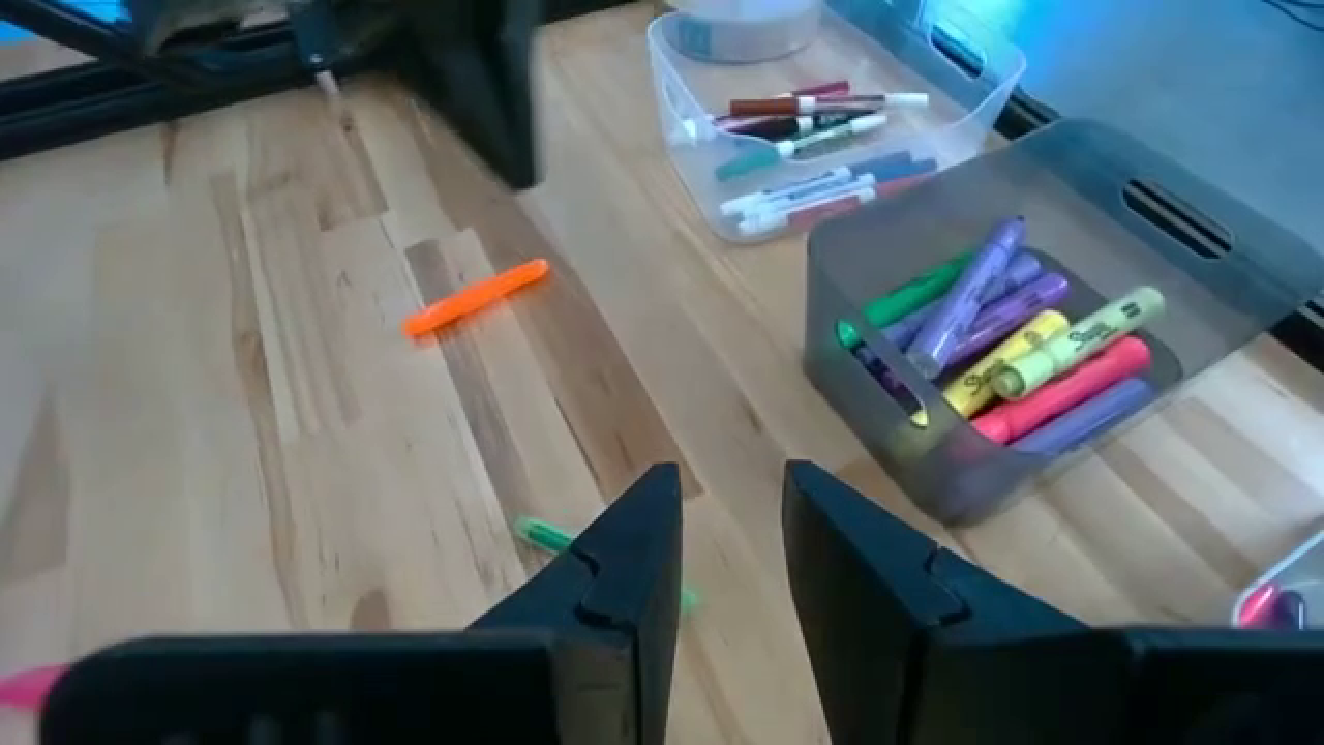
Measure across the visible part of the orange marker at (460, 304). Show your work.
Real size ≈ 9.0 cm
Opposite edges: (404, 332), (547, 261)
Size in pixels = √((547 - 404)² + (332 - 261)²) = 160 px
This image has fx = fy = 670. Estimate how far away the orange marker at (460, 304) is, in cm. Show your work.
Distance = focal length · real size / size in pixels = 670 · 9.0 / 160 = 37.7 cm
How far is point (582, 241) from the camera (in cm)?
41.4
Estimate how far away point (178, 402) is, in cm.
34.7
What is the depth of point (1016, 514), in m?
0.304
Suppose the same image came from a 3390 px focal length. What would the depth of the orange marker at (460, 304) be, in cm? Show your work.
Distance = focal length · real size / size in pixels = 3390 · 9.0 / 160 = 190.7 cm
